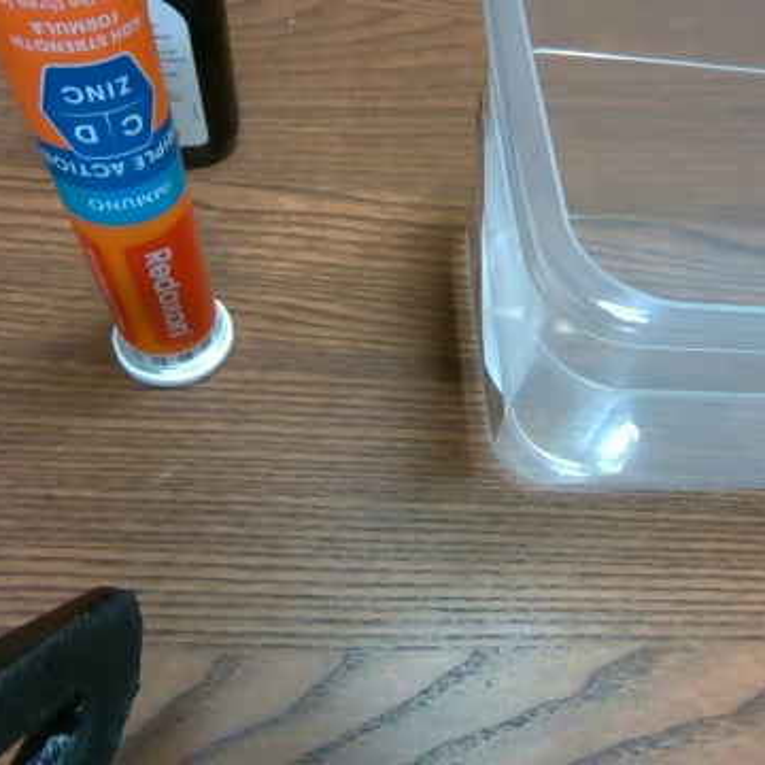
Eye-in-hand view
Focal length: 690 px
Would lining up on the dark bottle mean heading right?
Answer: No
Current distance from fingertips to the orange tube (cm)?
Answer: 11.5
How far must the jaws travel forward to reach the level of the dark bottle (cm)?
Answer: 16.7
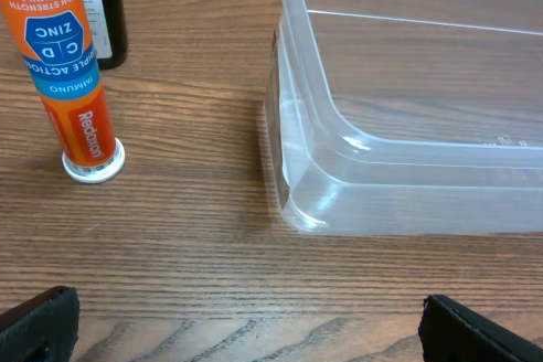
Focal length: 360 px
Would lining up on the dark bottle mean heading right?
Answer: No
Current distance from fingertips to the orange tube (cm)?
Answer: 11.6
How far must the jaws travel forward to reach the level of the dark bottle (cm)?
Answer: 16.3
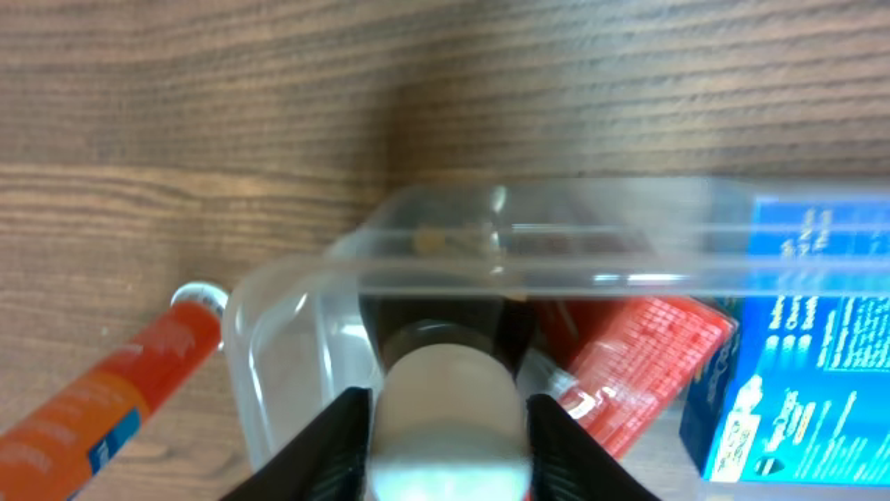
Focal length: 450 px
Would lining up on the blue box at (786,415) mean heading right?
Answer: Yes
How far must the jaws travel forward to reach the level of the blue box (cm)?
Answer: 4.7
